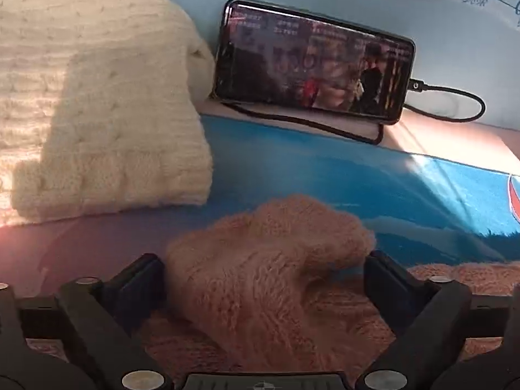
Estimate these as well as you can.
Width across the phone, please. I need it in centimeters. 7.0 centimetres
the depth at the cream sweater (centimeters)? 17.5 centimetres
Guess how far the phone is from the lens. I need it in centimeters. 28.8 centimetres
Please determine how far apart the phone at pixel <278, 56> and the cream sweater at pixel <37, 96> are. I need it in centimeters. 16.9 centimetres
